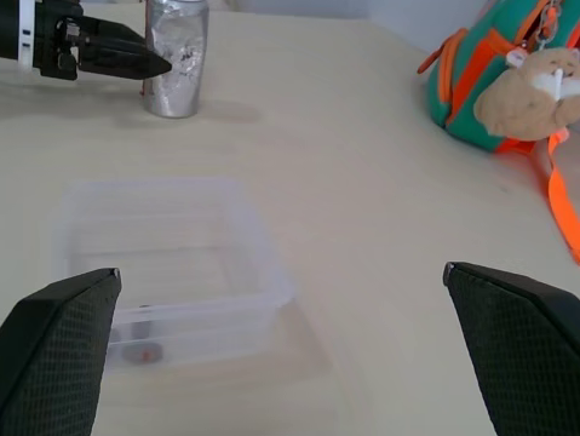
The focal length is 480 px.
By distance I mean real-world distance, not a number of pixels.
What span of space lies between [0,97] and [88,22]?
10.3cm

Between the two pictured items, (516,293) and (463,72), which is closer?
(516,293)

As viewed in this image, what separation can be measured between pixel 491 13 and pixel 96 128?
16.30 inches

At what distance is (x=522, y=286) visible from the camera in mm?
82

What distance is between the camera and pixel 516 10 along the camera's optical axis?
1.563ft

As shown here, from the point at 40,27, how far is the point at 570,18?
463mm

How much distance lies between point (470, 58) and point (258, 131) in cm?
23.7

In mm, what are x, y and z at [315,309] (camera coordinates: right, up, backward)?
(14, -53, -278)

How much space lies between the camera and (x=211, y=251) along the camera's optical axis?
0.968ft

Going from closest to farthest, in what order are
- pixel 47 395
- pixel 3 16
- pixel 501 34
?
1. pixel 47 395
2. pixel 3 16
3. pixel 501 34

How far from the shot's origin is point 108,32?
1.242 feet

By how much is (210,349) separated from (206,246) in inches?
3.39

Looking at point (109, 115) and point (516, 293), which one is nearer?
point (516, 293)

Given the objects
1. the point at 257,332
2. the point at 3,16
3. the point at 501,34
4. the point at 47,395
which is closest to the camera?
the point at 47,395

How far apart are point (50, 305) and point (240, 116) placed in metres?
0.41

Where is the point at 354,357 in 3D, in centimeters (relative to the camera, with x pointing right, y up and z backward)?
(3.4, -7.5, -25.6)

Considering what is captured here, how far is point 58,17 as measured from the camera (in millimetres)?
357

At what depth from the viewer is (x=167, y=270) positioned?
0.28 metres

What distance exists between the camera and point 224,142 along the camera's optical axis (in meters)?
0.42

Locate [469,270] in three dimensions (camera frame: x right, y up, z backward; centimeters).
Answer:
(3.6, -1.1, -9.8)

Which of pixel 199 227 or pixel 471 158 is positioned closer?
pixel 199 227

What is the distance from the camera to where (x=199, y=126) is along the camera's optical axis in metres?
0.43

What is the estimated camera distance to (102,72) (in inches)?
14.96
